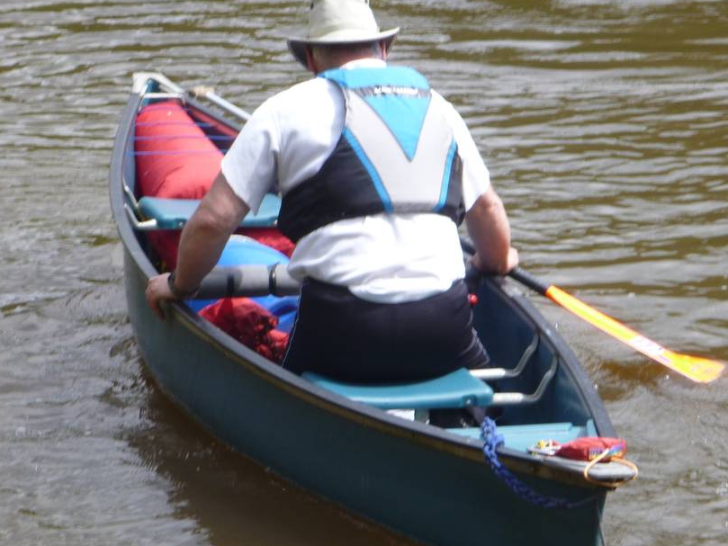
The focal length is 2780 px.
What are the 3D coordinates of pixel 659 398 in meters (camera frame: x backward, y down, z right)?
(-10.43, 0.47, 1.11)

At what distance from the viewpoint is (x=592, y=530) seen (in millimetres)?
7302

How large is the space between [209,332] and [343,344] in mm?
923

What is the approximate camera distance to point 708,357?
1096 centimetres

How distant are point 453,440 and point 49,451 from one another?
308 centimetres

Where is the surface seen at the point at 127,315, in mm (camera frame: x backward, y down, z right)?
(-12488, 190, -1065)

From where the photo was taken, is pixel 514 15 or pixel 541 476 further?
pixel 514 15

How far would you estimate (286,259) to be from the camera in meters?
10.8

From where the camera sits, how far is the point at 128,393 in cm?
1105

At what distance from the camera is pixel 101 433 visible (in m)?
10.4

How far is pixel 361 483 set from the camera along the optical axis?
8397 mm

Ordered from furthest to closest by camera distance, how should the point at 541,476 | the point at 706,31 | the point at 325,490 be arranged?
the point at 706,31
the point at 325,490
the point at 541,476

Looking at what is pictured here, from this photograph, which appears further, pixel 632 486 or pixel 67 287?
pixel 67 287

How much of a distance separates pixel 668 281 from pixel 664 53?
6545 mm

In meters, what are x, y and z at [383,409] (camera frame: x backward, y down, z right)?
(-8.11, 0.40, 0.06)

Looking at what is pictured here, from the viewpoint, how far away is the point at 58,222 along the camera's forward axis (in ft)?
47.8

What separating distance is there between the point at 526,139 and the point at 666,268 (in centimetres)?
344

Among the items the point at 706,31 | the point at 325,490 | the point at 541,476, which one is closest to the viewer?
the point at 541,476

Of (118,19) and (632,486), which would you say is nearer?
(632,486)

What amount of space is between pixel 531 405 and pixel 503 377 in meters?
0.16

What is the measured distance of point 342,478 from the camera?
8.54 meters

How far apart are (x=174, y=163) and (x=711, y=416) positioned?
3.13m

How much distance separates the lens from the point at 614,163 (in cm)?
1506
